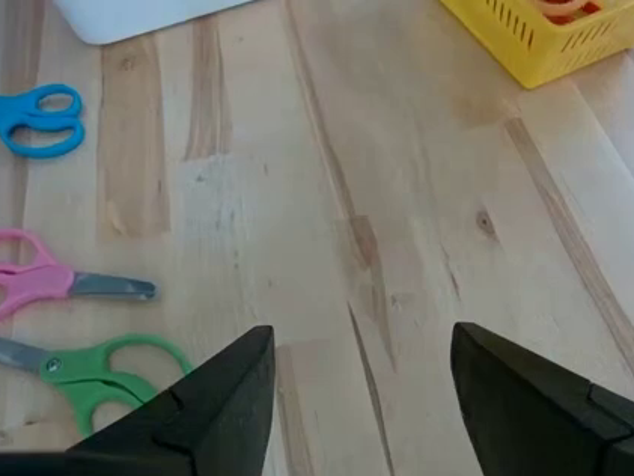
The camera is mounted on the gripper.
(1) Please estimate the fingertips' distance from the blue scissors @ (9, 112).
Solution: 32.5cm
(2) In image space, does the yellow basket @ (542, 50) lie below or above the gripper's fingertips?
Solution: above
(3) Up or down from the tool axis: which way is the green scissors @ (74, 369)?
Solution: down
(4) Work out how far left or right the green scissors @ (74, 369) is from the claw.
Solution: 13.4cm to the left
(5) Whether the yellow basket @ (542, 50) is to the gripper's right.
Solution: yes
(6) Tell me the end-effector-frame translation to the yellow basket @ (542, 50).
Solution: 11.2cm to the right, 7.4cm up, 20.9cm forward
